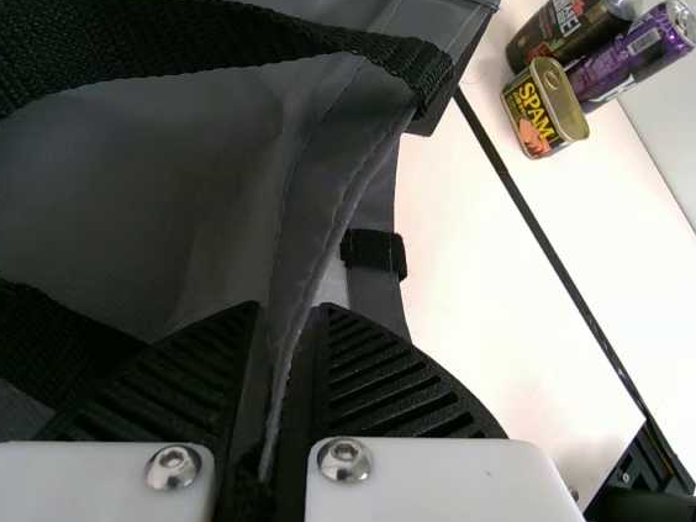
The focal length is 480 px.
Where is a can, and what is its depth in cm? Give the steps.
Position in the image: (539, 101)
Edge pixels: (525, 70), (560, 148)
Size in pixels = √((560 - 525)² + (148 - 70)²) = 85 px
True size ≈ 8.3 cm
Depth = focal length · true size / size in pixels = 480 · 8.3 / 85 = 46.9 cm
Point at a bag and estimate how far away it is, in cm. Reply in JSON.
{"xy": [156, 162], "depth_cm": 21.1}
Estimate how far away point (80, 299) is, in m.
0.186
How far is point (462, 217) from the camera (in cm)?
42.1
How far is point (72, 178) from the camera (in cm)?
19.3
